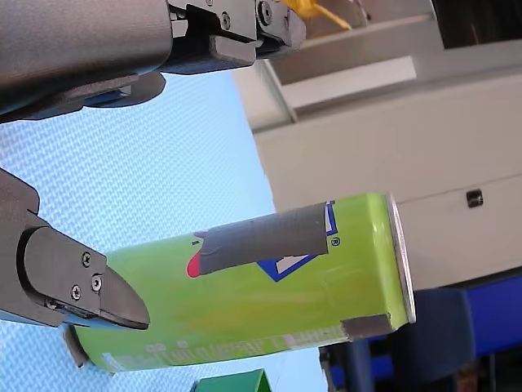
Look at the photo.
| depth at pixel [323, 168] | 236 centimetres. |
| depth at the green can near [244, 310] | 20 centimetres. |
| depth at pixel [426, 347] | 209 centimetres. |
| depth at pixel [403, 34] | 224 centimetres. |
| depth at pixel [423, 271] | 241 centimetres. |
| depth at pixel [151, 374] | 28 centimetres. |
